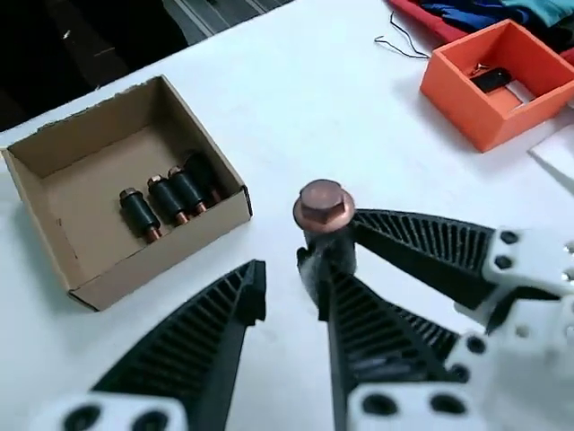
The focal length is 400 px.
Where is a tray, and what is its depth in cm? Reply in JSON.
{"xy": [466, 100], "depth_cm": 39.0}
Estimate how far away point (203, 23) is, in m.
1.609
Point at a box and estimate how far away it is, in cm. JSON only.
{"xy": [63, 184], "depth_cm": 40.1}
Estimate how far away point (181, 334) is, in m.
0.097
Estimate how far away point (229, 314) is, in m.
0.107
